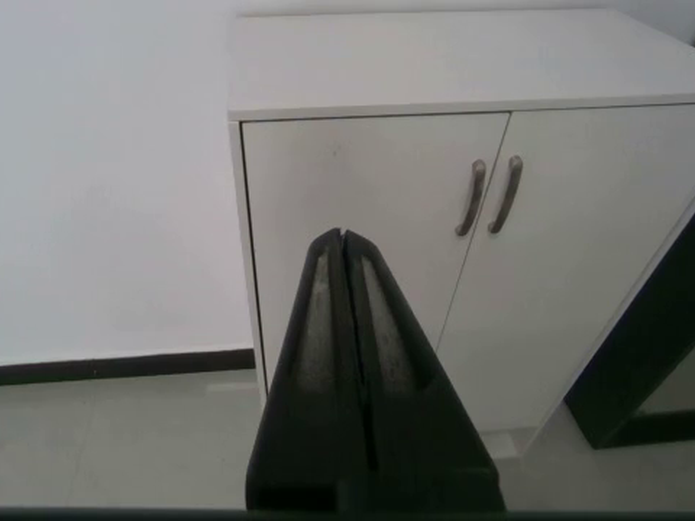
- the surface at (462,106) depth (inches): 17
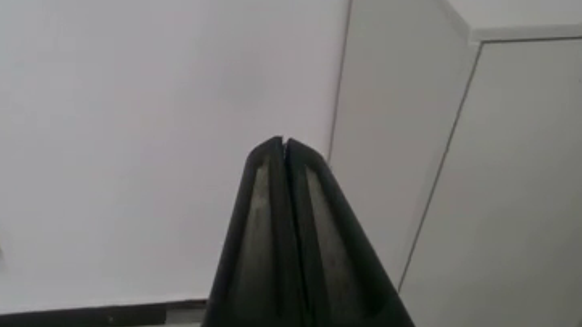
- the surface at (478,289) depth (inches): 22
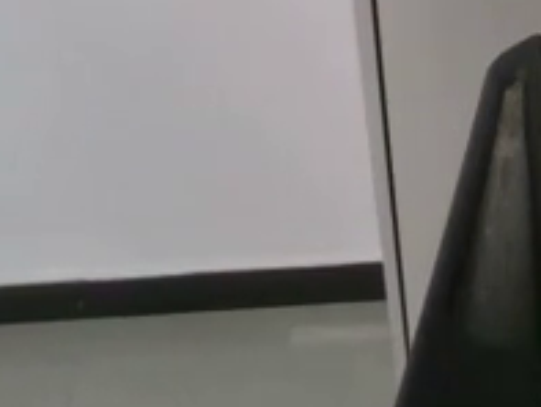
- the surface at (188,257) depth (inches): 43
